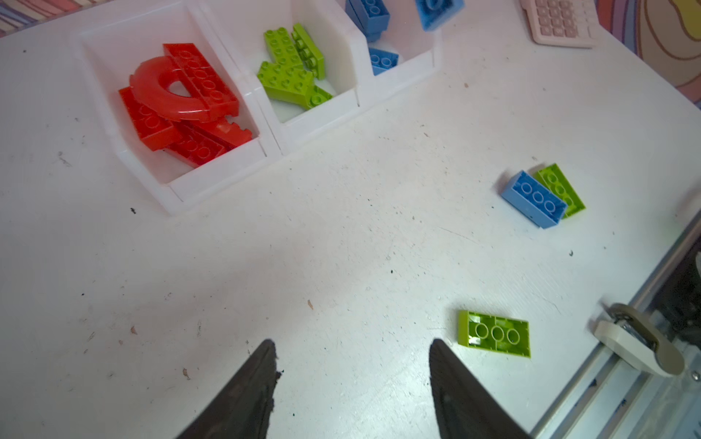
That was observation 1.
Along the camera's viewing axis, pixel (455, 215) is 29.7 cm out.
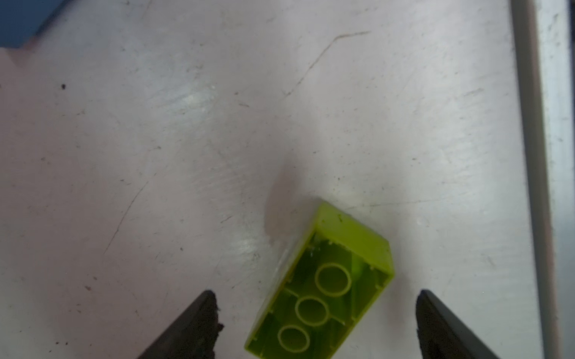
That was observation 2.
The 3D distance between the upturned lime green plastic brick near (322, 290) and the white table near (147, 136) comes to 9.5 cm.
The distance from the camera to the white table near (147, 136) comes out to 11.8 cm.
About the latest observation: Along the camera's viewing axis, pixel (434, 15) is 7.5 cm out.
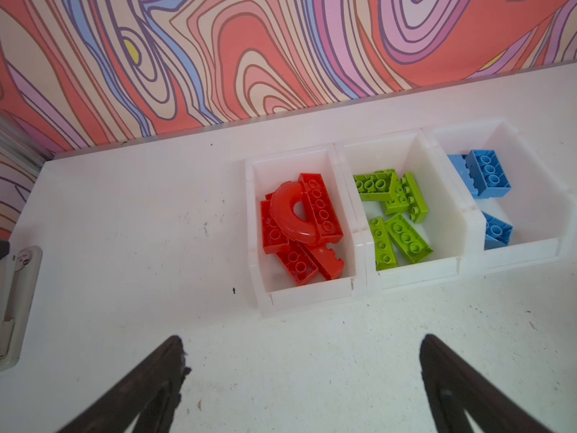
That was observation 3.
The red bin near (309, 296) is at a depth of 26.9 cm.
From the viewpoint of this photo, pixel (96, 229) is 39.6 cm away.
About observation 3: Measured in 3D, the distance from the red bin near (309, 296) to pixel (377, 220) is 12.7 cm.
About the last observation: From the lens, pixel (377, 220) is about 31.1 cm away.
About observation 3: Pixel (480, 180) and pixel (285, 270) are 28.5 cm apart.
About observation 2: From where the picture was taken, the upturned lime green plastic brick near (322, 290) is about 9.4 cm away.
